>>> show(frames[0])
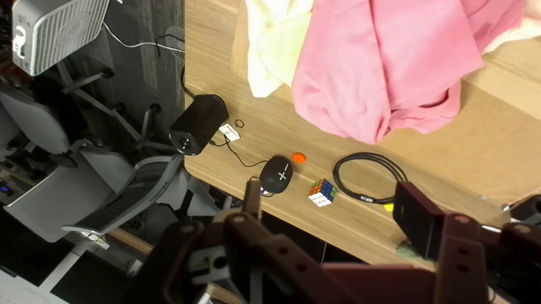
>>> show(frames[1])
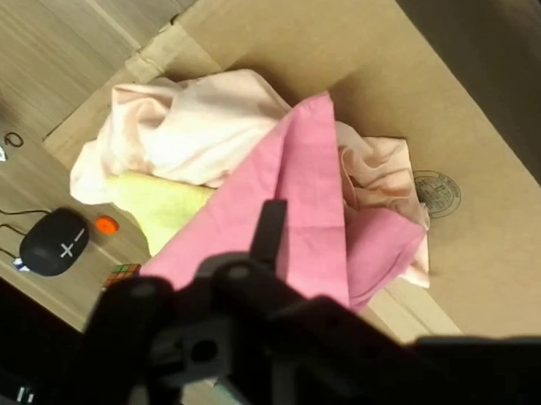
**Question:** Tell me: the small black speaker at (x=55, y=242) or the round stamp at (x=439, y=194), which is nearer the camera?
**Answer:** round stamp

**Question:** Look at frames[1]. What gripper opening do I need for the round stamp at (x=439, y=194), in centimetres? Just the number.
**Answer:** 3.3

